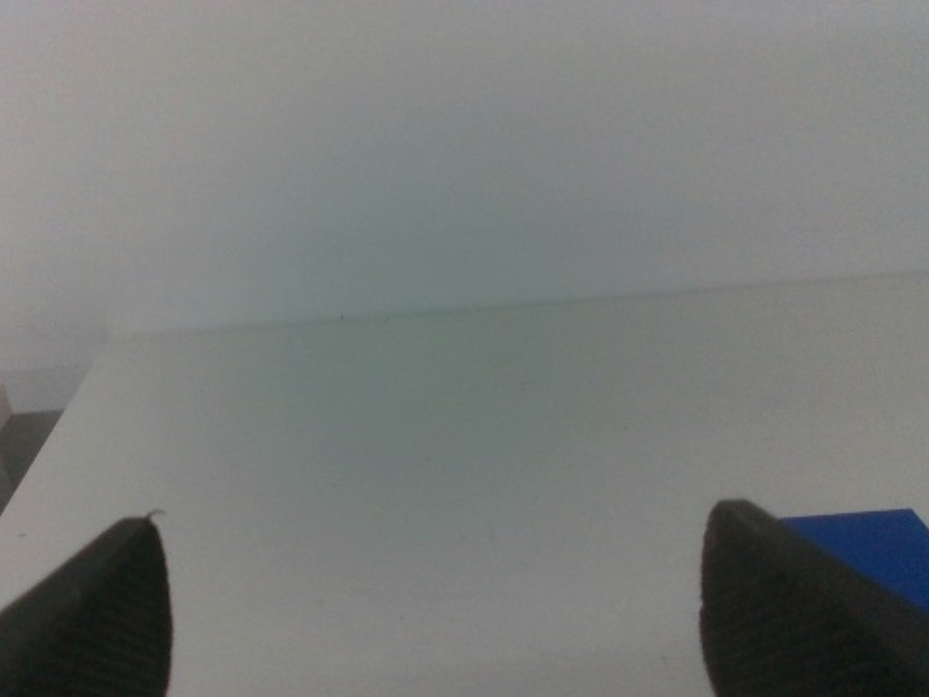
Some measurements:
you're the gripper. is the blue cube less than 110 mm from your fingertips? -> Nope
